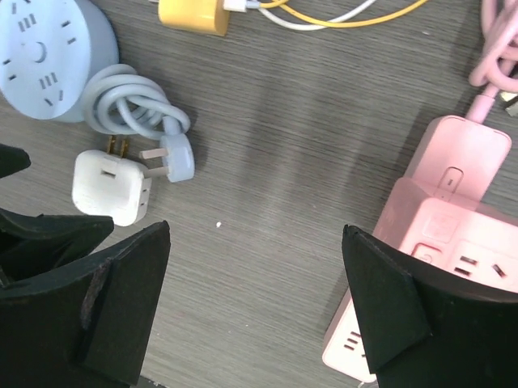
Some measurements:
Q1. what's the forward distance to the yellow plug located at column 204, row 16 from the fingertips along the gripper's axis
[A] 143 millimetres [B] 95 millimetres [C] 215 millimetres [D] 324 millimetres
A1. A

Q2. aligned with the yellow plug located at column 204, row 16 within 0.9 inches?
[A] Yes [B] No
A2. B

